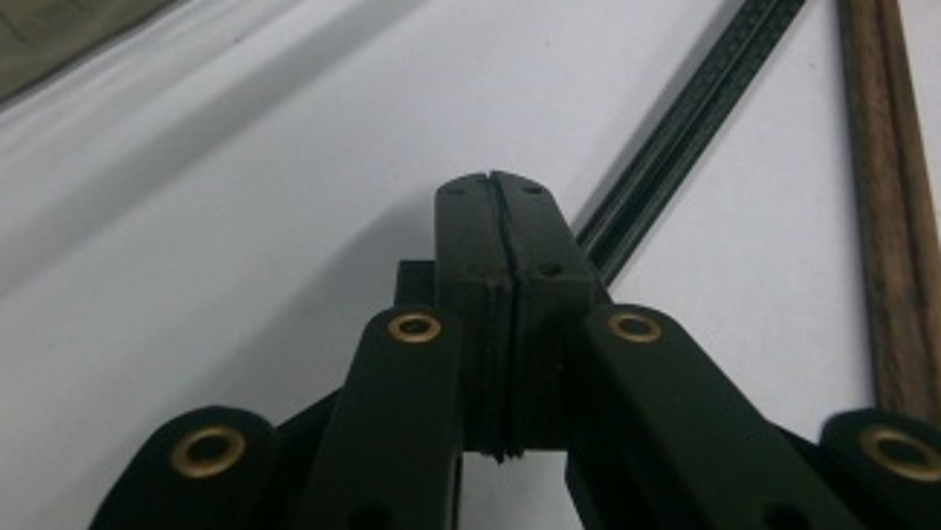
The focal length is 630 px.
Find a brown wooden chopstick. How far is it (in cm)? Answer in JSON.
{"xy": [919, 383], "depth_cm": 10.9}
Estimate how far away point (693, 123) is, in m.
0.131
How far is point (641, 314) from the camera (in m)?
0.071
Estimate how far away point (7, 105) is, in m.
0.114
